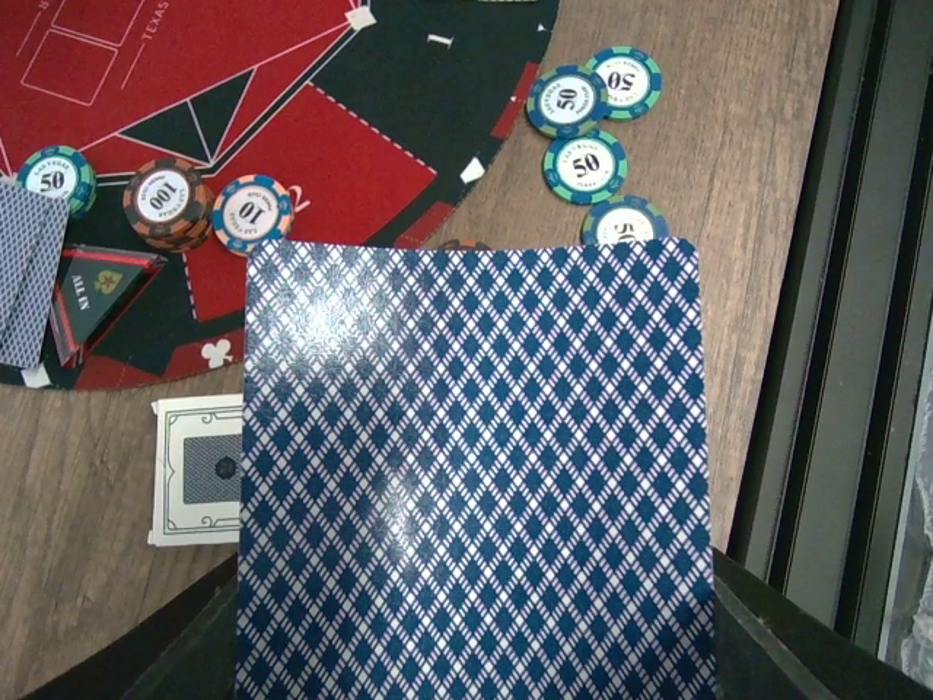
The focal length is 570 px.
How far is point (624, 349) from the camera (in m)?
0.074
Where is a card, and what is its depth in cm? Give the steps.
Position in the image: (198, 448)
Endpoints: (193, 542), (198, 397)
Apparent size = √((198 - 193)² + (542 - 397)²) = 145 px
True size ≈ 6.3 cm
Distance = focal length × true size / apparent size = 570 × 6.3 / 145 = 24.8 cm
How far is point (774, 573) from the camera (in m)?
0.244
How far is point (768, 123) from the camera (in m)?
0.276
